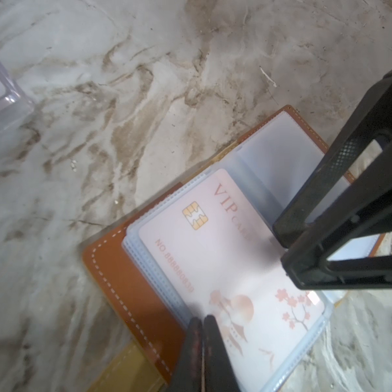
Roughly how far is the point at x=193, y=101 from the pale pink VIP credit card @ x=215, y=258 in the actual scene? Round it. -> 0.09 m
How far apart are the point at x=143, y=303 and the point at x=279, y=251 in real space, point to point? Round it. -> 0.07 m
How far from the camera would you say the point at x=248, y=232 is? Round it. -> 0.11 m
Say which is more distant from the camera: the pale pink VIP credit card @ x=215, y=258 or the point at x=193, y=101. -> The point at x=193, y=101
So how far away from us is the point at x=4, y=143 in this picture? Round it. -> 0.11 m
Distance of the point at x=248, y=232 relative to the point at x=145, y=208? Round it. -> 0.05 m
What's the camera's distance to the point at x=143, y=303? Round it. -> 0.10 m
With the point at x=279, y=251 as zero, what's the depth of the point at x=292, y=153? Round it. -> 0.03 m
